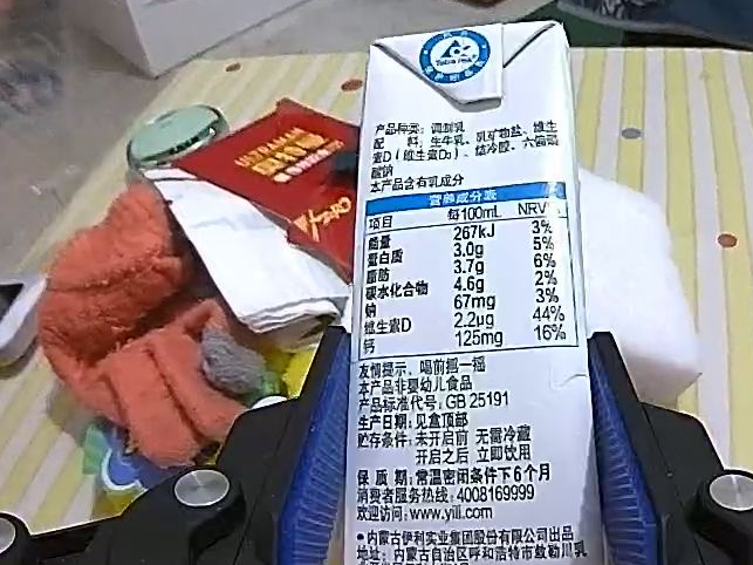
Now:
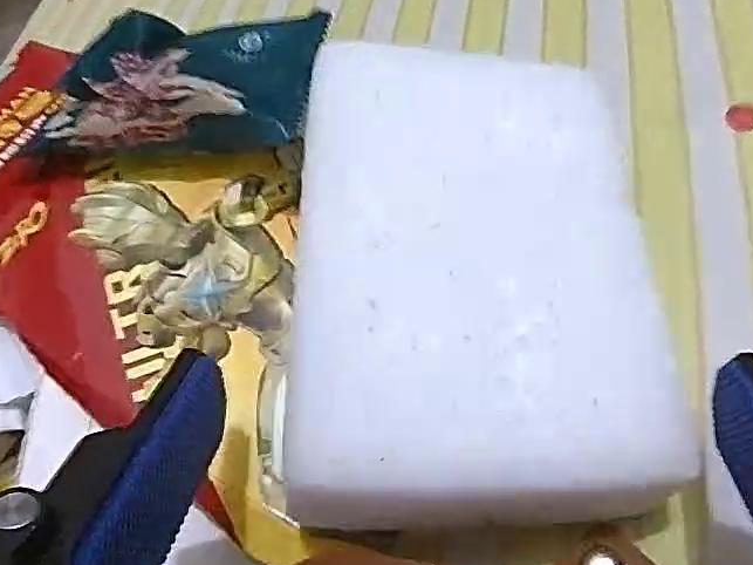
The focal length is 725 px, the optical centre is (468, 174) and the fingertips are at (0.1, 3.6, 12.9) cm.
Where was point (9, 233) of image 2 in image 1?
[325, 209]
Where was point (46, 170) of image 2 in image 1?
[344, 181]
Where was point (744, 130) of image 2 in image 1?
[727, 247]
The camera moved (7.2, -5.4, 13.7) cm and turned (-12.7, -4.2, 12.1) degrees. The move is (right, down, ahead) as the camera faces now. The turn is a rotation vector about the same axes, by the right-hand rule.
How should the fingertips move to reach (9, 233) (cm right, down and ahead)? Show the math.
In image 1: (325, 209)
Lens distortion: too large to triangulate
Depth by eye: about 15.0 cm
Right of the camera: about -11.1 cm
Down from the camera: about 1.4 cm
Offset = (right, down, depth) - fingertips = (-11.1, 1.4, 15.0) - (0.1, 3.6, 12.9) = (-11.2, -2.2, 2.1) cm
Would the fingertips close on that exact spot? no
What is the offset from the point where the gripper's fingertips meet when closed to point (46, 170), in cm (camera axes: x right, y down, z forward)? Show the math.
In image 1: (344, 181)
Lens distortion: too large to triangulate
Depth by eye: about 16.3 cm
Right of the camera: about -10.8 cm
Down from the camera: about -0.1 cm
Offset = (right, down, depth) - fingertips = (-10.8, -0.1, 16.3) - (0.1, 3.6, 12.9) = (-10.9, -3.7, 3.4) cm
Would the fingertips close on that exact spot? no
